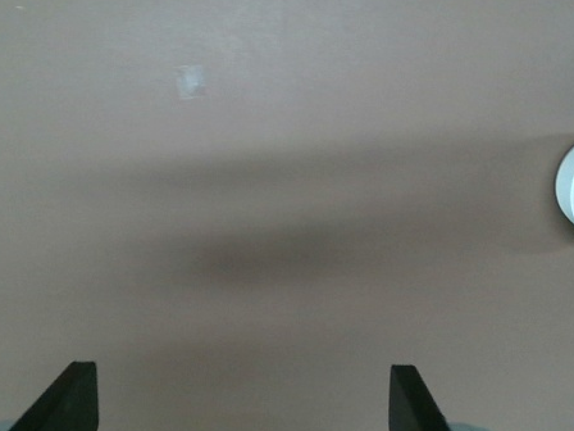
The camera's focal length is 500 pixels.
Prompt: Range to pixel (311, 95)?
Response: Pixel (311, 95) appears at a camera distance of 45.8 centimeters.

Prompt: If I drew a straight line from pixel (427, 227) to the spot at (566, 186), how long would it be?
Response: The distance separating pixel (427, 227) and the spot at (566, 186) is roughly 13.4 centimeters.

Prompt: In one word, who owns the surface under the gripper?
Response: Unknown

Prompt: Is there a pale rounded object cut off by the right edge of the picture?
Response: Yes, there is.

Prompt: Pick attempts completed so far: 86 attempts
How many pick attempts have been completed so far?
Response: So far, 86 pick attempts have been completed.

Prompt: Given 30 centimeters, is the spot at (566, 186) nearer the camera than that?
Response: no

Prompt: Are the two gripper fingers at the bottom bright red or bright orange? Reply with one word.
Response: Black

